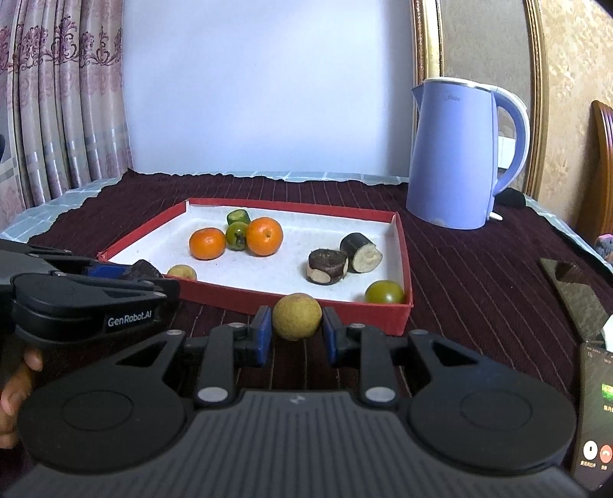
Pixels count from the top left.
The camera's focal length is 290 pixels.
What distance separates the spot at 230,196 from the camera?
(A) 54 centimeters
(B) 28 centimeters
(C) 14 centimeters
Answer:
(A) 54 centimeters
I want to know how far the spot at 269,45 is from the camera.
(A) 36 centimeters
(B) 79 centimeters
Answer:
(B) 79 centimeters
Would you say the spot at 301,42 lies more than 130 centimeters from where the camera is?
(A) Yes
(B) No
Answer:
(B) No
